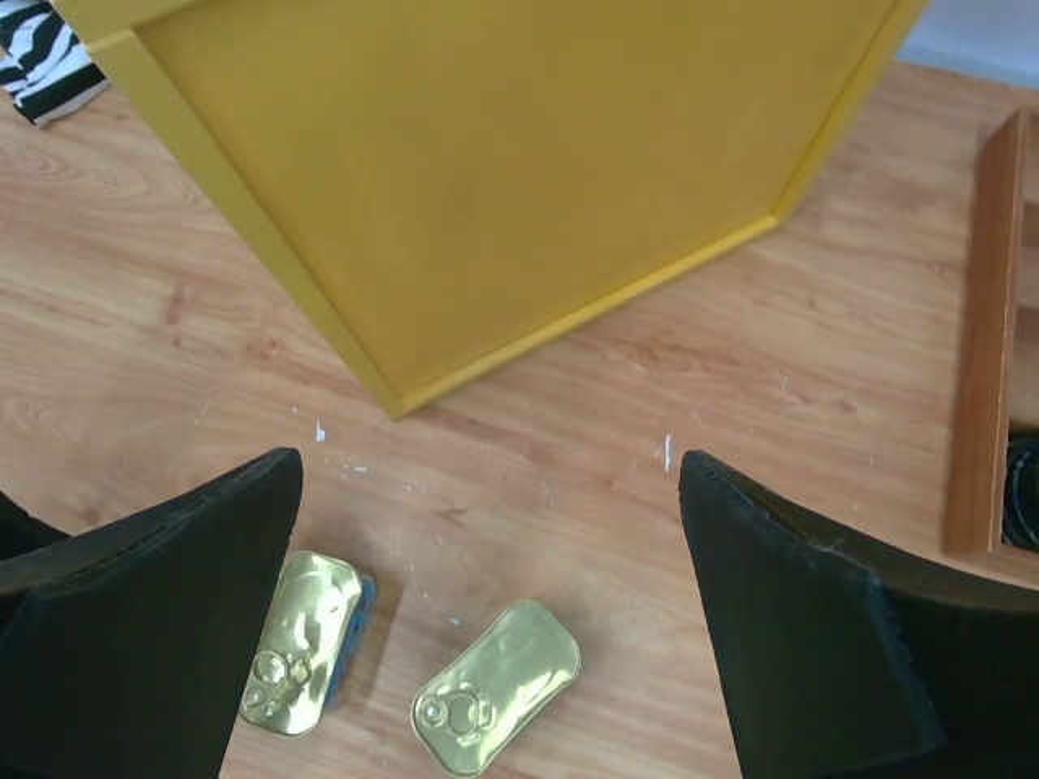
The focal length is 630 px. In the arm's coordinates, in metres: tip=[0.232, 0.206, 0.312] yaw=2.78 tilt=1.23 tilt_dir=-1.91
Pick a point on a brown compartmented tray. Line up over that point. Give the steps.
Brown compartmented tray: pixel (997, 398)
Going straight down, the gripper lands at: (529, 571)
Error right in the image ≈ 0.305 m
Error up in the image ≈ 0.103 m
Image right, in the arm's axes = (cos(yaw), sin(yaw)) = (cos(2.78), sin(2.78)) = (-0.935, 0.354)
Image up, in the arm's axes = (-sin(yaw), cos(yaw)) = (-0.354, -0.935)
Move = error right × image right + error up × image up = 0.305 × (-0.935, 0.354) + 0.103 × (-0.354, -0.935) = (-0.322, 0.012) m
Target = tip + move = (0.232, 0.206) + (-0.322, 0.012) = (-0.090, 0.218) m
Length of the move = √((-0.322)² + 0.012²) = 0.322 m
Lined up before moving (within 0.02 m)? 0.322 ≥ 0.02, so no
